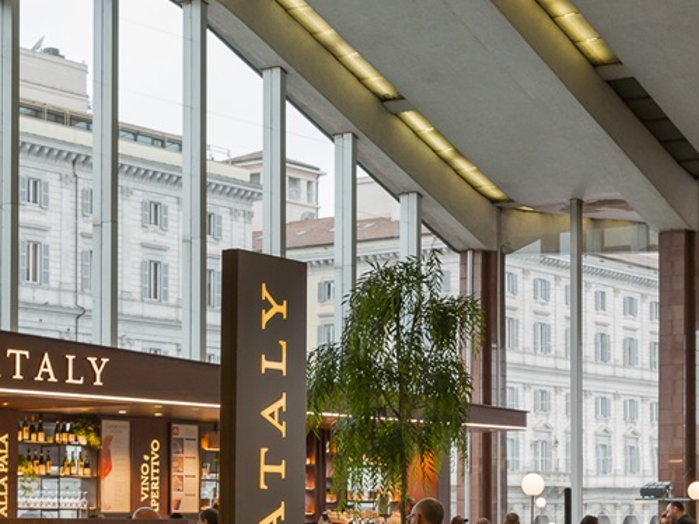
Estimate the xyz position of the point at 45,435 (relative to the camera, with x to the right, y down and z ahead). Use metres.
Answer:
(-2.99, 1.70, 16.51)

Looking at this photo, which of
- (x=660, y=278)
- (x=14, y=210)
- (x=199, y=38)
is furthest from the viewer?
(x=660, y=278)

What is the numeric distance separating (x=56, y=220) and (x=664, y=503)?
9596mm

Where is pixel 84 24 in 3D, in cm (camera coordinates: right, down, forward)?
(-296, -265, 1881)

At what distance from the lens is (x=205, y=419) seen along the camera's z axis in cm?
1833

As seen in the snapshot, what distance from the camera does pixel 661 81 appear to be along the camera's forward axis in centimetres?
2127

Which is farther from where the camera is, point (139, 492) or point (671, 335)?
point (671, 335)

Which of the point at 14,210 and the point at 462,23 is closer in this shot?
the point at 14,210

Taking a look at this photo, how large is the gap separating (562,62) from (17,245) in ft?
24.2

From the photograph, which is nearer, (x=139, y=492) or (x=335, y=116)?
(x=139, y=492)

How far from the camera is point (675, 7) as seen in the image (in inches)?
769

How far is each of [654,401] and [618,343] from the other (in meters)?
1.02

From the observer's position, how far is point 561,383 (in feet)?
82.0

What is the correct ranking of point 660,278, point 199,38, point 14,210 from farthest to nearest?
point 660,278, point 199,38, point 14,210

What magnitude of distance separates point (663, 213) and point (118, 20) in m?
8.70

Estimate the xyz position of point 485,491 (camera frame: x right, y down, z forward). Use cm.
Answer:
(201, 339, 2494)

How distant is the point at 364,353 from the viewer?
16.9 m

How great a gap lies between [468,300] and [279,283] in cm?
1101

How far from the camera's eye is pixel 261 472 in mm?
6974

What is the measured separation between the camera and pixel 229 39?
71.4 feet

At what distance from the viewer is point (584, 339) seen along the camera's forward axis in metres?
25.0

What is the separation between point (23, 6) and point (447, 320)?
5617mm

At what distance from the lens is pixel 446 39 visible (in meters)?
21.6
